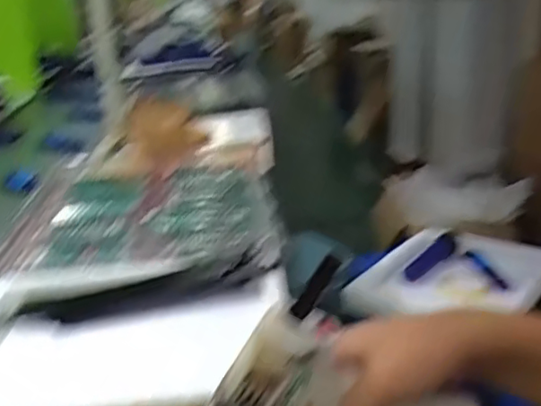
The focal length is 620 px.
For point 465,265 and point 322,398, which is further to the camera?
point 465,265

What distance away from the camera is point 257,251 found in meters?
0.76

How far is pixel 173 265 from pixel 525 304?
0.70 metres

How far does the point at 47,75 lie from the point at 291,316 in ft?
7.10

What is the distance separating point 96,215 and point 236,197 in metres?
0.24

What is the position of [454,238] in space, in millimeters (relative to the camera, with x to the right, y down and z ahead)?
(370, 71, 1263)

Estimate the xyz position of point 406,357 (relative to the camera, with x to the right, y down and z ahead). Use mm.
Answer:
(81, 92, 373)

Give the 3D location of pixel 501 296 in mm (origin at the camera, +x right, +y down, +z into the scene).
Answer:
(410, 166, 1114)

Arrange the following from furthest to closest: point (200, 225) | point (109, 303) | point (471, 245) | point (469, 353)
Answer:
1. point (471, 245)
2. point (200, 225)
3. point (109, 303)
4. point (469, 353)

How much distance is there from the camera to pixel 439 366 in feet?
1.22

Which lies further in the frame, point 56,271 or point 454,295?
point 454,295

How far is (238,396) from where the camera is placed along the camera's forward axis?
1.306 feet

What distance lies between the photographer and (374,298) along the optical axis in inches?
45.07

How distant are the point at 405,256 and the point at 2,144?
43.31 inches

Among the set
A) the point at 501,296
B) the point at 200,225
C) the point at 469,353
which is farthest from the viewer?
the point at 501,296

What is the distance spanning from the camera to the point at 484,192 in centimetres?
198.5

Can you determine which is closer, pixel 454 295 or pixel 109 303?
pixel 109 303

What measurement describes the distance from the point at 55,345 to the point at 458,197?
1.55m

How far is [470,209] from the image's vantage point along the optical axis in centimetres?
196.8

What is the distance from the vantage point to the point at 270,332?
37.1 cm

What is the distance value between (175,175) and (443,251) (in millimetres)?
538

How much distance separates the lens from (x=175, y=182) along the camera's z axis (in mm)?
1175

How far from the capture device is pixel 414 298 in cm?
114.1
